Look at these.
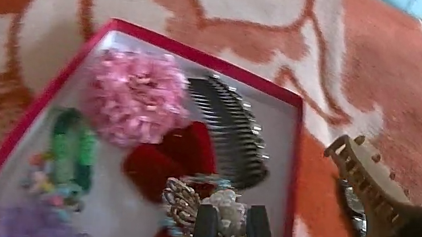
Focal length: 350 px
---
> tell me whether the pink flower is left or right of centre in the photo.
left
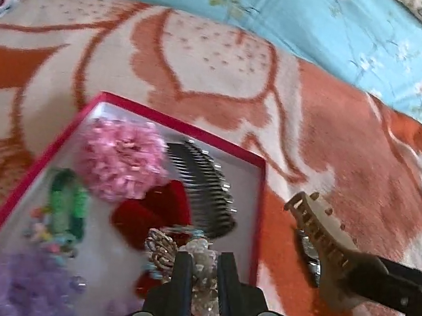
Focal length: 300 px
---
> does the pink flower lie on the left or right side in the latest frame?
left
